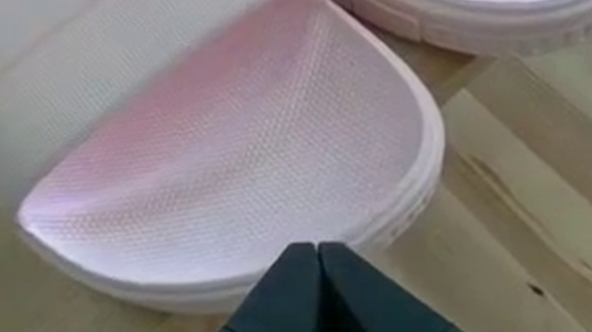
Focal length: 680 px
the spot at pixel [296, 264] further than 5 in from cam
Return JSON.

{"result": false}

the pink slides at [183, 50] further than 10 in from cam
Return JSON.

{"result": false}

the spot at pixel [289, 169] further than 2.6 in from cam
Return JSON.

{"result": true}

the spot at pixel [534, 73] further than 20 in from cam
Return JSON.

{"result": false}

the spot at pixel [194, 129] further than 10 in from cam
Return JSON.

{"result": false}

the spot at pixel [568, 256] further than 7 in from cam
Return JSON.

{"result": true}

